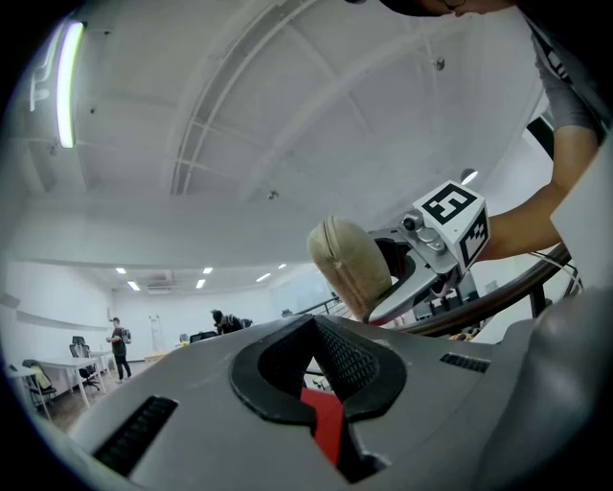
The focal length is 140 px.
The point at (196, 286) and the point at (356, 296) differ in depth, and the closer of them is the point at (356, 296).
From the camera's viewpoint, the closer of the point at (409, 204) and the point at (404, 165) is the point at (404, 165).
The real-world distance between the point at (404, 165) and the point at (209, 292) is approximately 9.56 meters.
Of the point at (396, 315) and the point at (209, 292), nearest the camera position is the point at (396, 315).
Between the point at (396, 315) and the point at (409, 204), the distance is 7.33 meters.
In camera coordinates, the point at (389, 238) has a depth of 0.20 meters.
